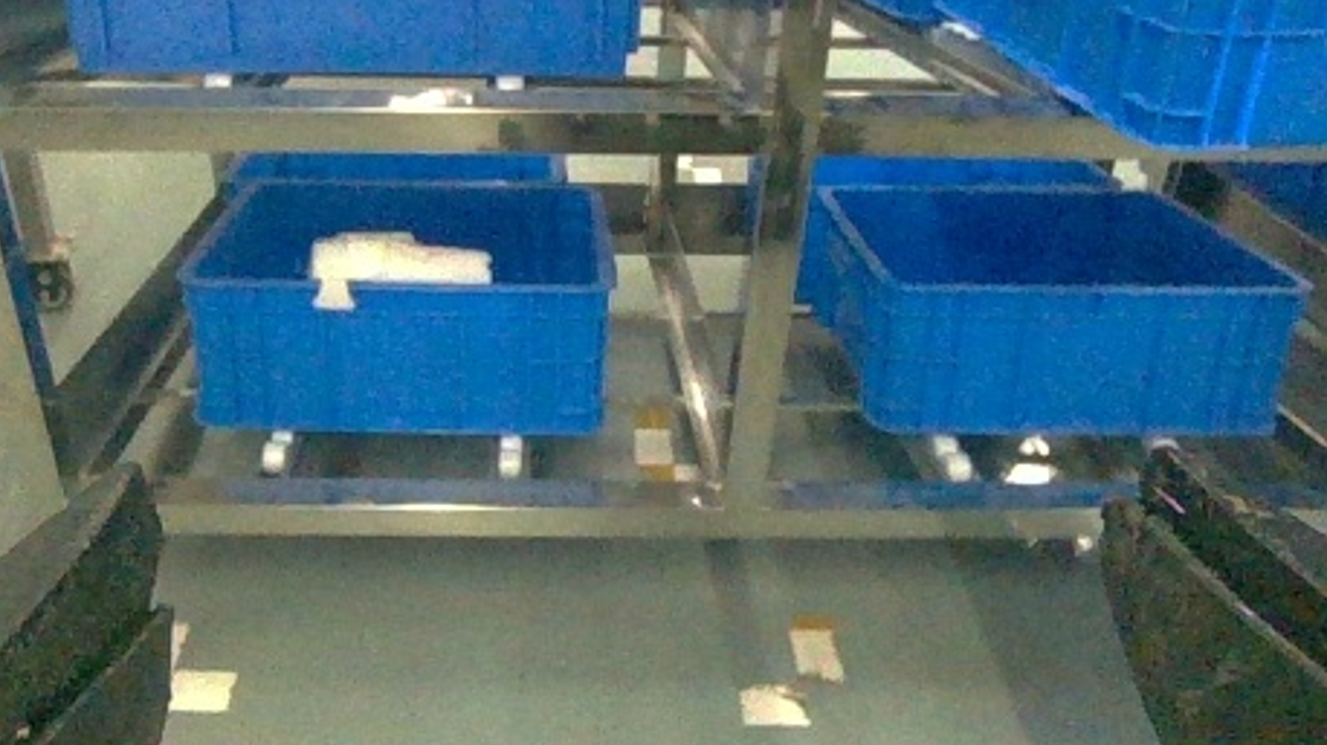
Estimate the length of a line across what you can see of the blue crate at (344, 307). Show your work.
Physical size ≈ 40.1 cm
Opposite edges: (189, 306), (606, 311)
Size in the image = √((606 − 189)² + (311 − 306)²) = 417 px
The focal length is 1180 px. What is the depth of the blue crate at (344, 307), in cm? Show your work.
Depth = focal length × physical size / size in the image = 1180 × 40.1 / 417 = 113.5 cm
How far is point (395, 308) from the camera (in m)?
1.12
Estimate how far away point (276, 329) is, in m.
1.13
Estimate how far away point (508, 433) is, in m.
1.19
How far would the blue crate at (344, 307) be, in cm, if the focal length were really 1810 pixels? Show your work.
Depth = focal length × physical size / size in the image = 1810 × 40.1 / 417 = 174.1 cm
